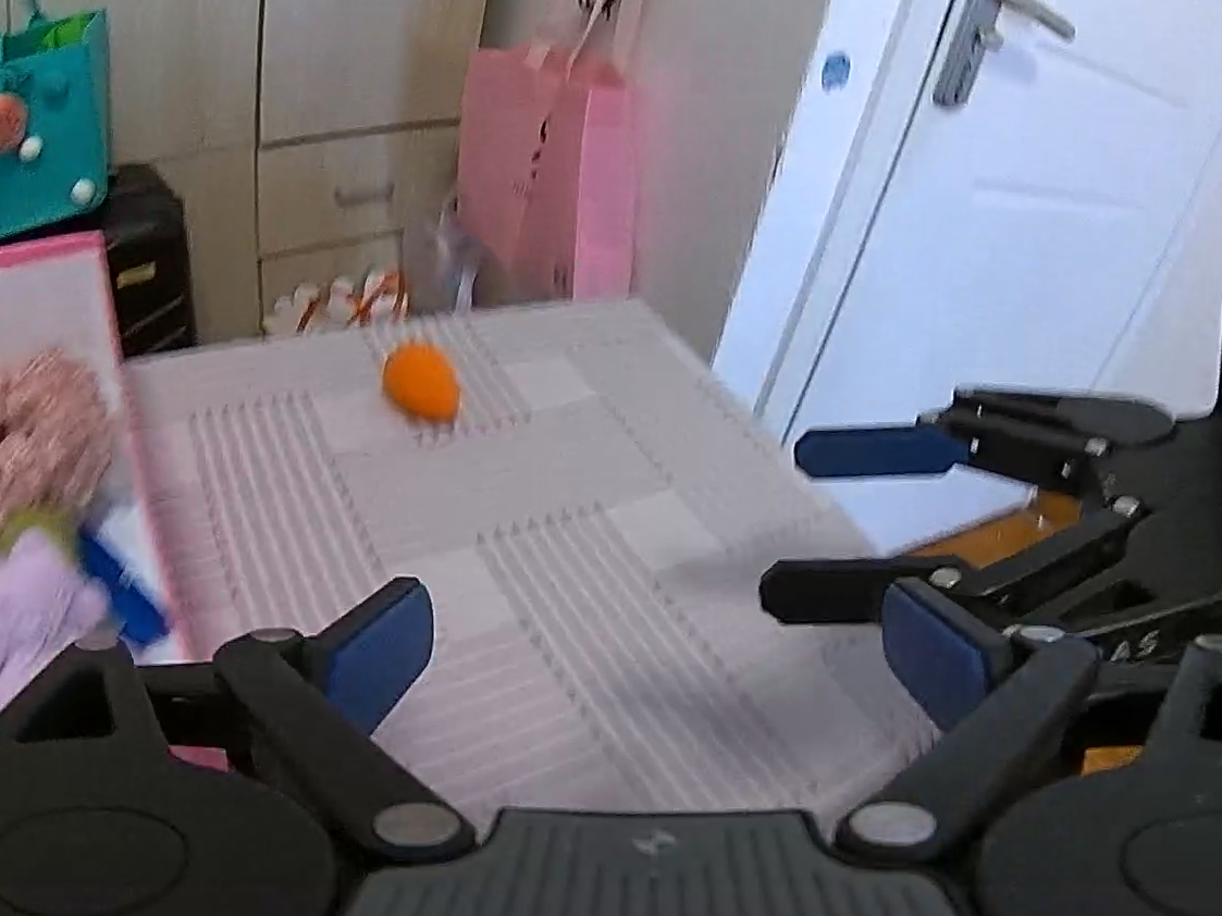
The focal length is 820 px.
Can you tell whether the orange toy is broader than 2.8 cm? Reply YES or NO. YES
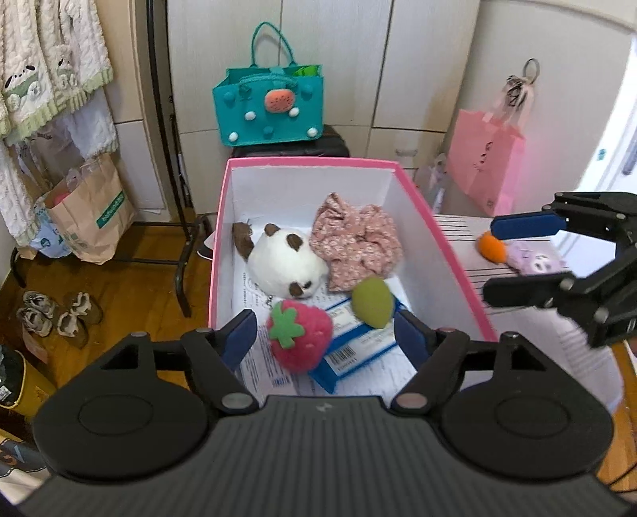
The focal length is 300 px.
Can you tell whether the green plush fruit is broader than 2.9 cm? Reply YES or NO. YES
